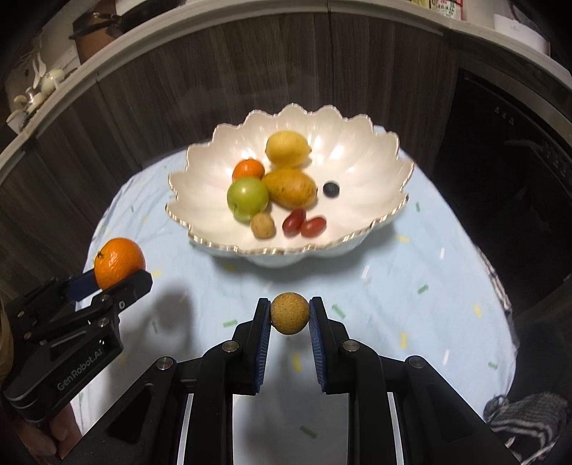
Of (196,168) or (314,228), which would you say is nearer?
(314,228)

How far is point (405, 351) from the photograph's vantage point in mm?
158

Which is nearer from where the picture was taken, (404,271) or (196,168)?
(404,271)

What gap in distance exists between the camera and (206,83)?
39.8cm

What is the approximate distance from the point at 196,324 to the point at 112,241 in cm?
11.6

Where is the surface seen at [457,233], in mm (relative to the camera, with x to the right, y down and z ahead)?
(206, -17, 212)

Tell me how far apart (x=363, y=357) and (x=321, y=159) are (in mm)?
301

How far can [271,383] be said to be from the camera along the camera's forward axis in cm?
16.1

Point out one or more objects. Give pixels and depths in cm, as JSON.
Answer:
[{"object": "brownish-yellow oblong fruit", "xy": [291, 189], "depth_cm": 23.7}, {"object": "green apple", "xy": [247, 197], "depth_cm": 23.0}, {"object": "yellow lemon", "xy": [287, 148], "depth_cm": 27.1}, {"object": "blueberry", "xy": [331, 189], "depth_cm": 26.2}, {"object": "white scalloped bowl", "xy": [368, 150], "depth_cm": 27.0}, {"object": "small round tan fruit", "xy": [290, 313], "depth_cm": 10.9}]

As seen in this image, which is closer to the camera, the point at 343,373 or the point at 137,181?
the point at 343,373

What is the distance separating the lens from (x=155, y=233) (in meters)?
0.274

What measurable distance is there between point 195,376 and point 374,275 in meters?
0.187

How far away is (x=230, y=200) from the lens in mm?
237

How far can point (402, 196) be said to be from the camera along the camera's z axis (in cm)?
17.8

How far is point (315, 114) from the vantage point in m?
0.308

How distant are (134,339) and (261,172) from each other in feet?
0.842

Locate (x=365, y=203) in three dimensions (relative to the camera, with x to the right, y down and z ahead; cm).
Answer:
(9.0, -5.1, 24.7)

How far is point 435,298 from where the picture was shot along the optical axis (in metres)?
0.180
